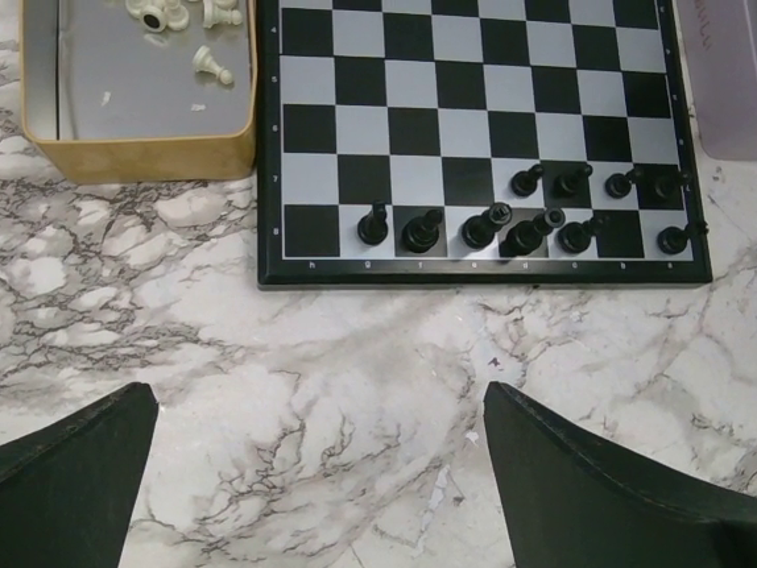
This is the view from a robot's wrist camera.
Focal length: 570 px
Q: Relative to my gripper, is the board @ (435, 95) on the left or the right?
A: right
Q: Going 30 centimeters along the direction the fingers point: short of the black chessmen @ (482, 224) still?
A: no
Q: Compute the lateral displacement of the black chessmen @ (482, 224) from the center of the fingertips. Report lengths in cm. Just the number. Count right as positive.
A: +8.6
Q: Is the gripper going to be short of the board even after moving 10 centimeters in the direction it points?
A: yes
